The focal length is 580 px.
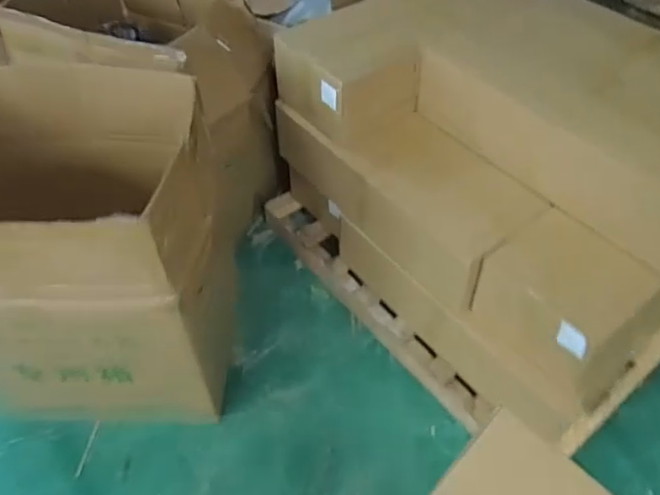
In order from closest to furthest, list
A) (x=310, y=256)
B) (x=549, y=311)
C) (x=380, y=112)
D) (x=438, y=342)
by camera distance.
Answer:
(x=549, y=311)
(x=380, y=112)
(x=438, y=342)
(x=310, y=256)

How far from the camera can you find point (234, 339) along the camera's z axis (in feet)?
6.350

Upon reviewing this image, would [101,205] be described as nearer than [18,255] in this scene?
No

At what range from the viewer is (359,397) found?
1649mm

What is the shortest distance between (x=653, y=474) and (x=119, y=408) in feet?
4.690

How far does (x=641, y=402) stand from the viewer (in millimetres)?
1648

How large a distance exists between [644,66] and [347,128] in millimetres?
782

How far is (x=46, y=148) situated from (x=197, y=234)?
1.721 ft

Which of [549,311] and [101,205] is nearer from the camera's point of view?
[549,311]

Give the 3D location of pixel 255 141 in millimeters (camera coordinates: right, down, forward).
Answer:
(-235, -338, 1847)

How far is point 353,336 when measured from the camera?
5.780 feet

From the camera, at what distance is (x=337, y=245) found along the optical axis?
1828mm

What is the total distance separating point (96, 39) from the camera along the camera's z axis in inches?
58.07

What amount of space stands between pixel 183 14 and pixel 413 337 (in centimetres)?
124.6

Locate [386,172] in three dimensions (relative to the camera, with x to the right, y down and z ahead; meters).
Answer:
(0.148, -0.193, 1.481)

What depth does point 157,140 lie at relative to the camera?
1700mm

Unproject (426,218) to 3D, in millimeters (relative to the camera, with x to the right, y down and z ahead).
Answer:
(243, -74, 1442)

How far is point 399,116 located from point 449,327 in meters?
0.557

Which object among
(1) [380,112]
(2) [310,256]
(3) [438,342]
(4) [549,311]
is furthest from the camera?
(2) [310,256]

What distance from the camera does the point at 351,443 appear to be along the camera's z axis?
156.8 cm

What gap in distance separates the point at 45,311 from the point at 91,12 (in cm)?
97.5

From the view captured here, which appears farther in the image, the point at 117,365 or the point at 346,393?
the point at 346,393

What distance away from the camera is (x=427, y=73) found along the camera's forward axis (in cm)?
159.9
